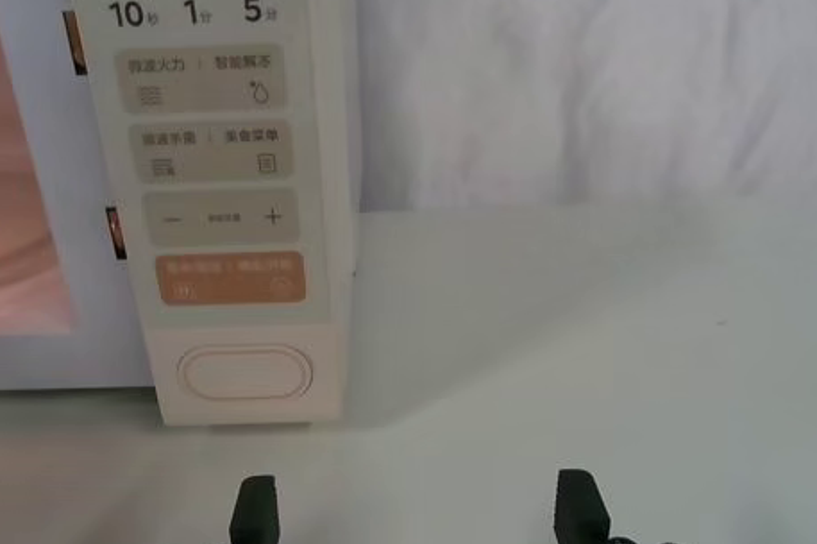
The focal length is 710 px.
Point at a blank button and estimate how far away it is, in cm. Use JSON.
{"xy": [244, 373], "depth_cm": 30.1}
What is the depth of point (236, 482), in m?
0.30
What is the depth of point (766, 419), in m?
0.33
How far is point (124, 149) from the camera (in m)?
0.26
